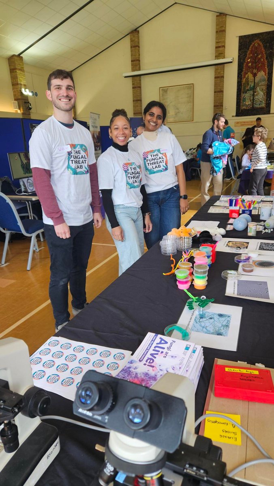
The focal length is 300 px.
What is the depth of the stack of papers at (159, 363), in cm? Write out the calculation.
Edge pixels: (121, 369), (196, 388)
True size ≈ 20.4 cm
Size in the image = √((196 − 121)² + (388 − 369)²) = 77 px
Distance = focal length × true size ÷ size in the image = 300 × 20.4 ÷ 77 = 79.5 cm
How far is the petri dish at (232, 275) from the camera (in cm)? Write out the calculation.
Edge pixels: (221, 276), (240, 274)
True size ≈ 8.2 cm
Size in the image = √((240 − 221)² + (276 − 274)²) = 19 px
Distance = focal length × true size ÷ size in the image = 300 × 8.2 ÷ 19 = 129.5 cm
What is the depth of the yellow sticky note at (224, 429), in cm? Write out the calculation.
Edge pixels: (203, 431), (241, 431)
True size ≈ 7.7 cm
Size in the image = 241 − 203 = 38 px
Distance = focal length × true size ÷ size in the image = 300 × 7.7 ÷ 38 = 60.8 cm
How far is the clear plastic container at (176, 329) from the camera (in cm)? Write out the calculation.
Edge pixels: (164, 329), (190, 335)
True size ≈ 8.3 cm
Size in the image = √((190 − 164)² + (335 − 329)²) = 27 px
Distance = focal length × true size ÷ size in the image = 300 × 8.3 ÷ 27 = 92.2 cm
